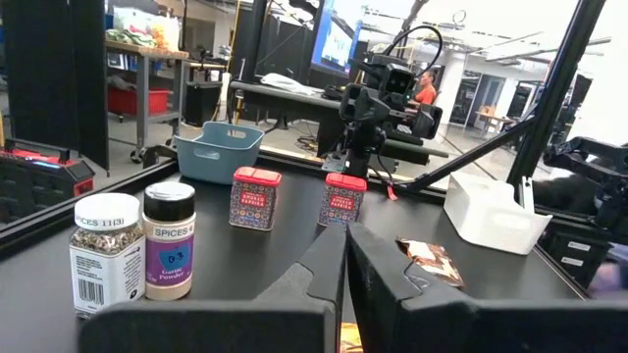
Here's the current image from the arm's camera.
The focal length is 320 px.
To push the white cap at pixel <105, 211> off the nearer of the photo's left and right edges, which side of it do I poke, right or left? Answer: Right.
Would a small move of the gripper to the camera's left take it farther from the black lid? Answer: No.
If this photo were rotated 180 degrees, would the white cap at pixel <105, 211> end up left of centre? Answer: No.
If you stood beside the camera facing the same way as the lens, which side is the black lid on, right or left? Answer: Left.
